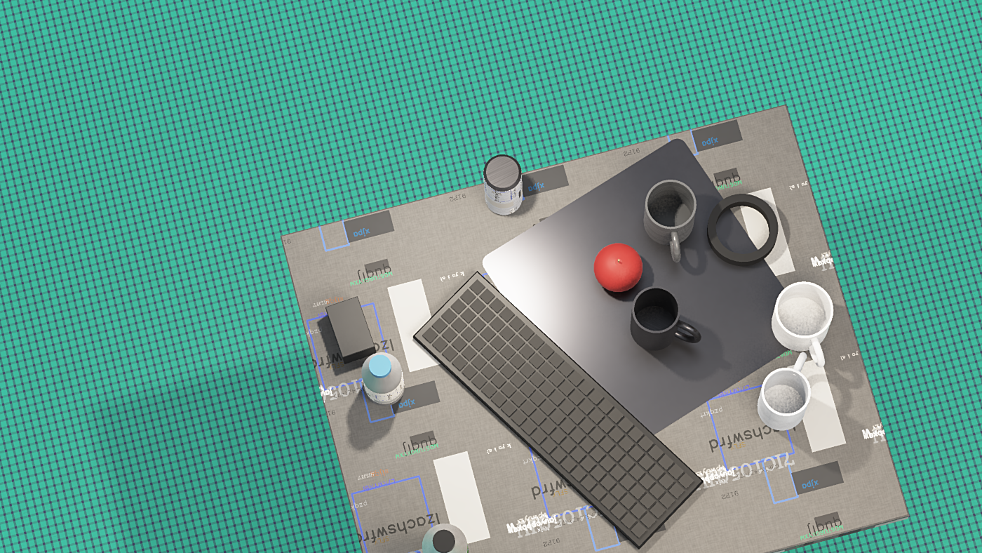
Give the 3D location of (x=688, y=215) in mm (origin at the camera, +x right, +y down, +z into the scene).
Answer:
(278, -86, 4788)

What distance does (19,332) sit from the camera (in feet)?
18.760

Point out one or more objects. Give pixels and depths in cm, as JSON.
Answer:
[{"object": "can", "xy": [503, 184], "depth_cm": 466.9}]

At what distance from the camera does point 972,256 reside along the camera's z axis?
225.21 inches

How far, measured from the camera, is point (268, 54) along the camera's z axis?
5.829m

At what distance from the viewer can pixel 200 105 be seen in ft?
19.059

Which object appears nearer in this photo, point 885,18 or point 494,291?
point 494,291

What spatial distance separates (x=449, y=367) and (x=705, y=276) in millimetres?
383

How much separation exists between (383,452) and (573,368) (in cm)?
28.9

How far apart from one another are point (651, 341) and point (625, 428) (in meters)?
0.127

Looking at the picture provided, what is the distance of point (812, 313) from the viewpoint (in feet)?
15.586

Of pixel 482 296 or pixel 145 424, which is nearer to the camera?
pixel 482 296

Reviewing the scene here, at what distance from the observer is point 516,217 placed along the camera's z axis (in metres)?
4.797

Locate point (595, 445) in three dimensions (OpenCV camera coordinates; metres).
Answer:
(0.145, 0.233, 4.701)

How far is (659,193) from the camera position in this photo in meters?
4.759

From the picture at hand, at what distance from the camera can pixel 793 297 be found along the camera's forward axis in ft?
15.602

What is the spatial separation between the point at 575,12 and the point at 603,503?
139.0 cm
